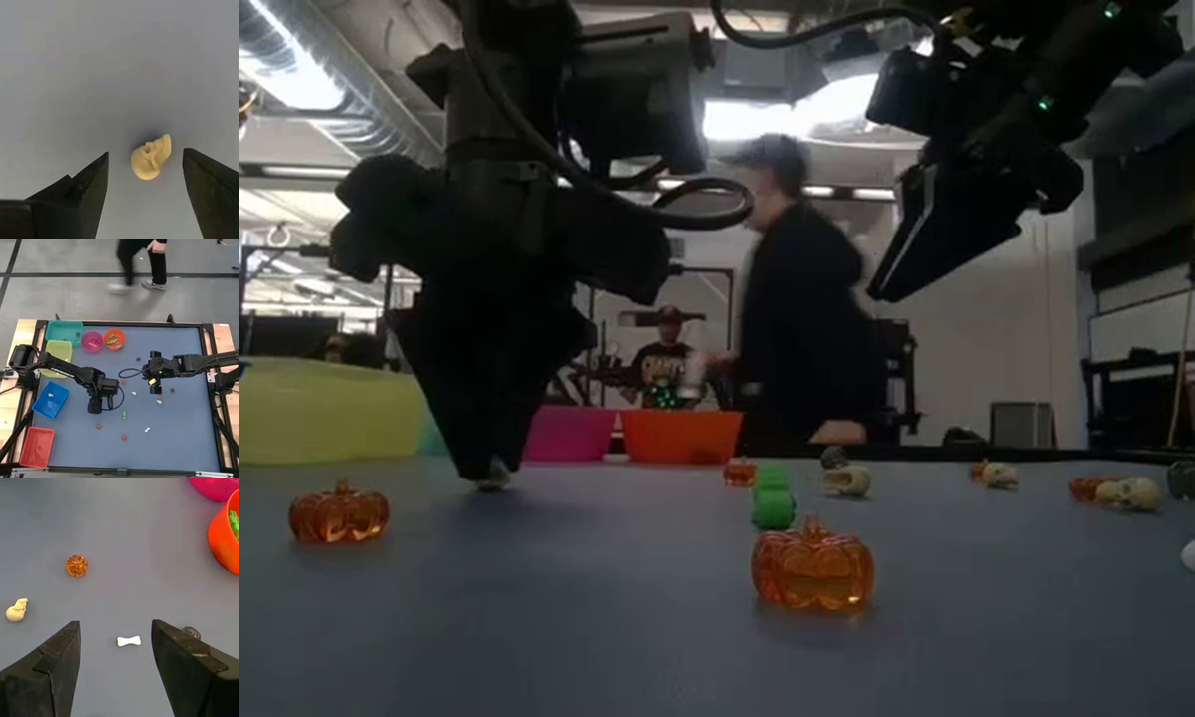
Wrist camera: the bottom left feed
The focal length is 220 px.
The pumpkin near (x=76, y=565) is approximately 2.3 centimetres in width.
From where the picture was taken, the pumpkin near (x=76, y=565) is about 22.8 centimetres away.
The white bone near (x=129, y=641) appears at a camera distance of 22.2 centimetres.
